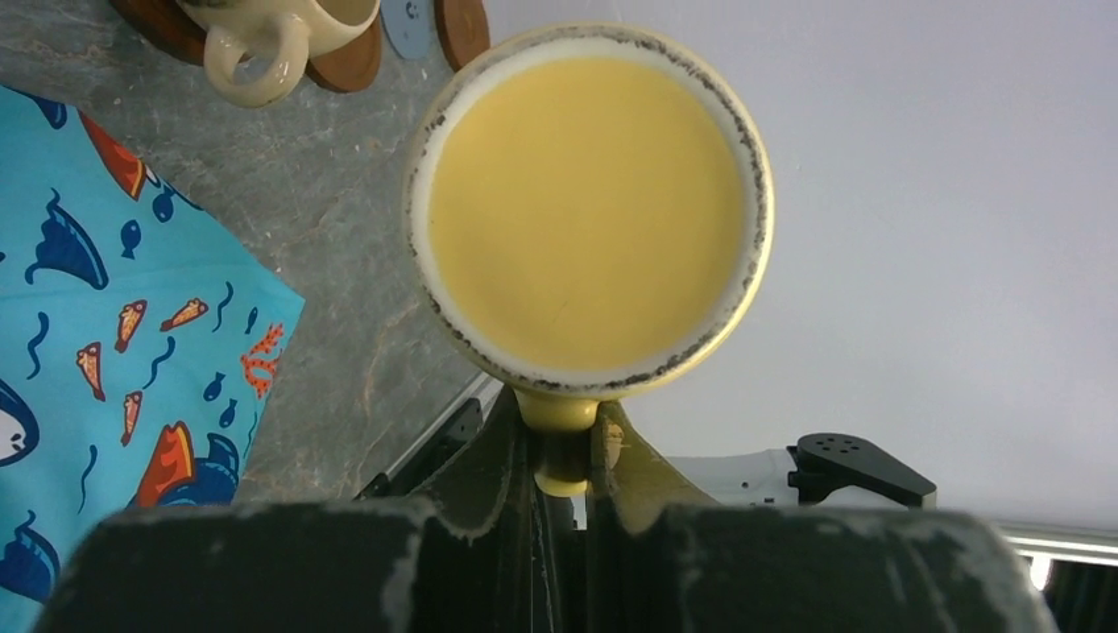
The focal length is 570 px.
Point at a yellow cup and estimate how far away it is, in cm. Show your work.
Position in the image: (560, 392)
Opposite edges: (495, 48), (683, 372)
Span in pixels = sqrt((683 - 495)^2 + (372 - 48)^2) = 375 px
True span ≈ 5.7 cm
Depth = focal length * true span / span in pixels = 570 * 5.7 / 375 = 8.7 cm
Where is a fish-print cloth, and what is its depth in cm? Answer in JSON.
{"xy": [149, 317], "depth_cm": 25.0}
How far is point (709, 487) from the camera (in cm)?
47.4
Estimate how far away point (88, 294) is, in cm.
22.6
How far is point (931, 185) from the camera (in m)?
0.63
